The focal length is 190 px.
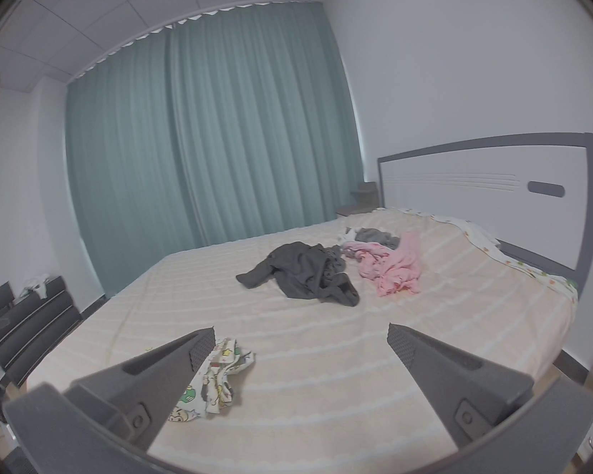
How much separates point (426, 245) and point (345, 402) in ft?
1.896

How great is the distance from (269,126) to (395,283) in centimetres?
165.1

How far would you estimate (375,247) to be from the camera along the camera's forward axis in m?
0.669

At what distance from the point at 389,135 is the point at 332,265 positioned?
1.177 m

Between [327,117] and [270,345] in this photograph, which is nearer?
[270,345]

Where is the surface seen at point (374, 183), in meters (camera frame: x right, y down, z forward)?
(0.721, -0.494, 1.597)

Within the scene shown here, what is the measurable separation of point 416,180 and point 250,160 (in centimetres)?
136.0

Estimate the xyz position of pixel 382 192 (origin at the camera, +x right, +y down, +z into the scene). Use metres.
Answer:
(0.752, -0.387, 1.509)

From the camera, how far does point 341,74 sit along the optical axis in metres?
1.486

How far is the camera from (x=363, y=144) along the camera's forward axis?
1.641m

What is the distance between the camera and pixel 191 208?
5.291 feet

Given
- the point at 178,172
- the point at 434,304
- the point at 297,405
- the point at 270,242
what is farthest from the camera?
the point at 178,172

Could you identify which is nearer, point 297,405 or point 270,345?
point 297,405

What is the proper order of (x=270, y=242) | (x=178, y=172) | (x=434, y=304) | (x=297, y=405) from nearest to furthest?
1. (x=297, y=405)
2. (x=434, y=304)
3. (x=270, y=242)
4. (x=178, y=172)

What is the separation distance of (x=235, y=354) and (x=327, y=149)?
70.58 inches

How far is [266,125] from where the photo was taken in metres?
1.538

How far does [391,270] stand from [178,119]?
1979mm

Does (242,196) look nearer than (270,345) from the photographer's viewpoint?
No

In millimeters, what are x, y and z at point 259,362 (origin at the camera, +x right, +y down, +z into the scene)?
(-83, 284, 367)

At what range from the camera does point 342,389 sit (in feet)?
0.904

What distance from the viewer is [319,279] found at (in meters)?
0.548

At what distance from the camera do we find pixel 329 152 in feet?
5.610

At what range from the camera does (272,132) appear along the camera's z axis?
156.8 centimetres
